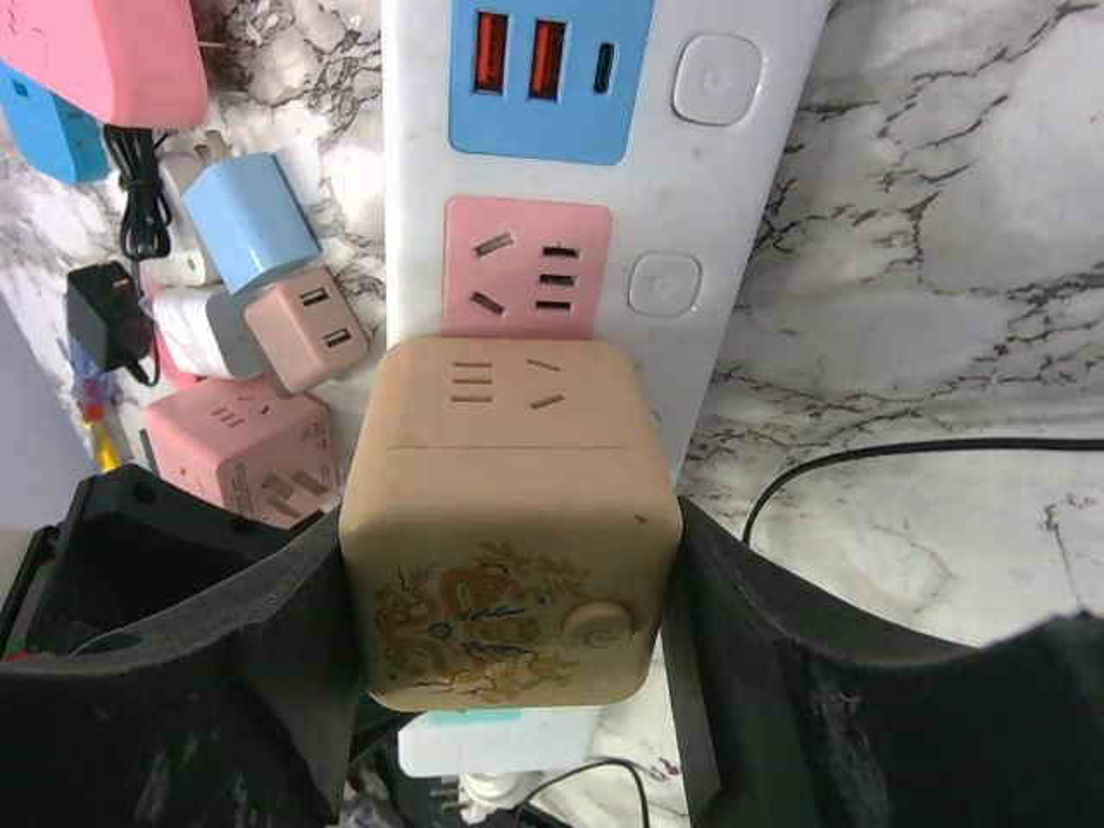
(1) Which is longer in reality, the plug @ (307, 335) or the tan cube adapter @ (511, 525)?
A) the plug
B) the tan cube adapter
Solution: B)
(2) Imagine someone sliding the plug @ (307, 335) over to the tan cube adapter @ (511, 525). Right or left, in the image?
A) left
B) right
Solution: B)
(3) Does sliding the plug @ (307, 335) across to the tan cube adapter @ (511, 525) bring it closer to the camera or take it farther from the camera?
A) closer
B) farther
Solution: A)
